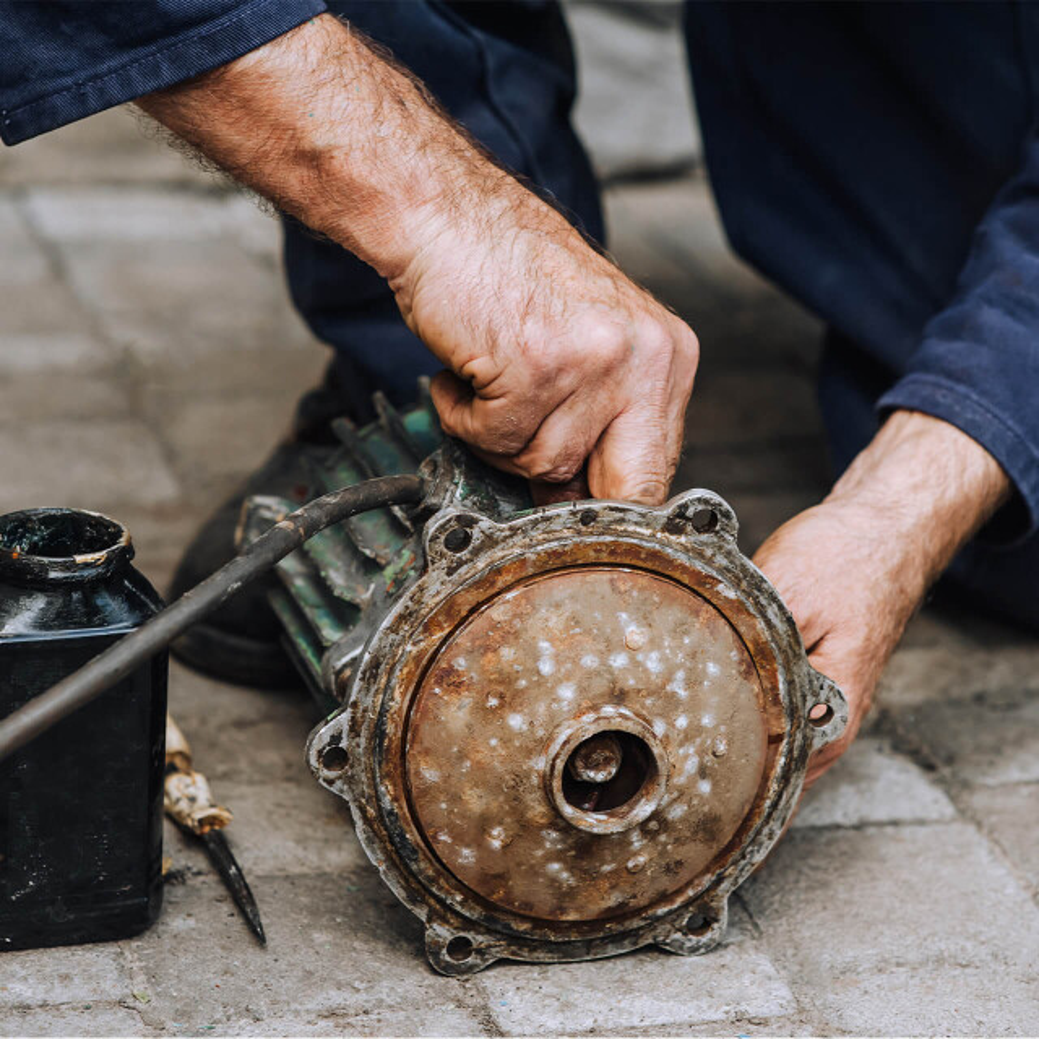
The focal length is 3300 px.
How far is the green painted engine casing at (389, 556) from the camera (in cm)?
119.2
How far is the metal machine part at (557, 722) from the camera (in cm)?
110.1
